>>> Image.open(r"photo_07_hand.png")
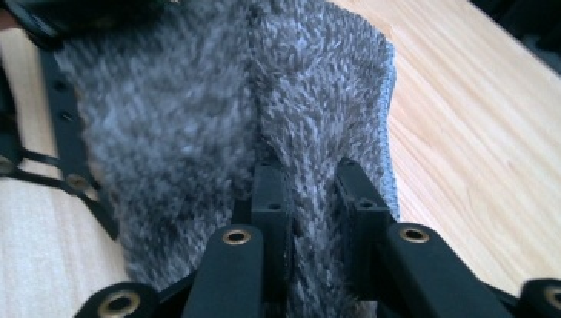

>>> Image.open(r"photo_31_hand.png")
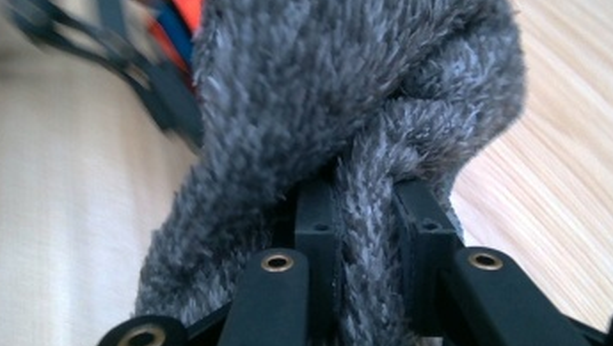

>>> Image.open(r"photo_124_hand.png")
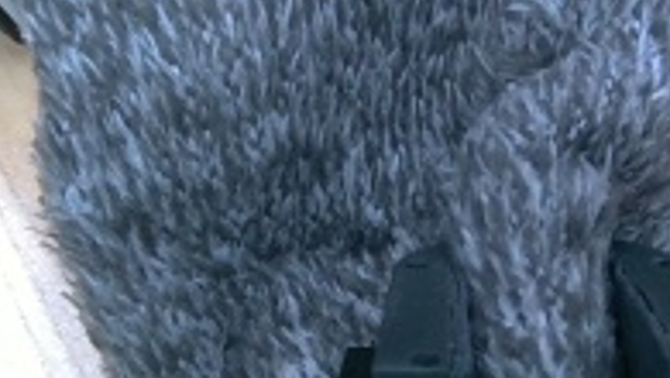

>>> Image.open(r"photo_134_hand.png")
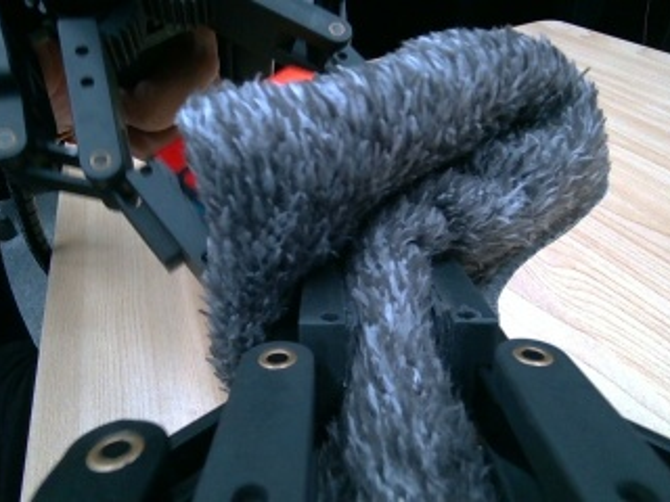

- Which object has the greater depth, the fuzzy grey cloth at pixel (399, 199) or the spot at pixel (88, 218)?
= spot at pixel (88, 218)
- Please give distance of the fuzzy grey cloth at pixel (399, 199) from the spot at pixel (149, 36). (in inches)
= 4.3
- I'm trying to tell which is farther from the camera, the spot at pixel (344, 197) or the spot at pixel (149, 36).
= spot at pixel (149, 36)
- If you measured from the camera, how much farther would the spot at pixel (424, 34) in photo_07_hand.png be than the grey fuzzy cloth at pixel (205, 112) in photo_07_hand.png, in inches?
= 11.0
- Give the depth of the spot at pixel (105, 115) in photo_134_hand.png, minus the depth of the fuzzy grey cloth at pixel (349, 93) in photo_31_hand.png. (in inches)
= 1.3
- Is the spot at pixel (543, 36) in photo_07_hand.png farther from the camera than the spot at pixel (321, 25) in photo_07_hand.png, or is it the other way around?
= spot at pixel (543, 36) in photo_07_hand.png
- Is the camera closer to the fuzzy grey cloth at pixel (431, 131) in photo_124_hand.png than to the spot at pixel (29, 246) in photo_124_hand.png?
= Yep.
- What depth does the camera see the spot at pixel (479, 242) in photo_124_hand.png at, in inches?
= 3.2
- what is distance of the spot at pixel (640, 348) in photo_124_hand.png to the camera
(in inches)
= 2.8
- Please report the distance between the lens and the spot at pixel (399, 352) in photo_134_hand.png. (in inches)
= 3.0
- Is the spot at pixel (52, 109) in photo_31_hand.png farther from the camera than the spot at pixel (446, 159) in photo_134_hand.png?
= Yep.
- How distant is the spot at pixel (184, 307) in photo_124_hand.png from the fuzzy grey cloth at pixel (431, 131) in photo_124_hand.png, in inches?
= 1.5
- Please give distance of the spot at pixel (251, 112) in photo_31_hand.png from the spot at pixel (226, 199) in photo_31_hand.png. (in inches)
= 0.8
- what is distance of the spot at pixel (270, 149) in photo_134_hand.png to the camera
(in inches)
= 2.9
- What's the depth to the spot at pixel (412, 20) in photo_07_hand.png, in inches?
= 15.5
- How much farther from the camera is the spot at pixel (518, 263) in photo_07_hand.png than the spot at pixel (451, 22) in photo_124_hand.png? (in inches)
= 5.4
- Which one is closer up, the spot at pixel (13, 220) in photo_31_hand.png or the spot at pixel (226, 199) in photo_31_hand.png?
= spot at pixel (226, 199) in photo_31_hand.png
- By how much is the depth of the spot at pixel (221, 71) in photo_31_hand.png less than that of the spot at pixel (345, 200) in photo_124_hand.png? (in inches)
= 0.8
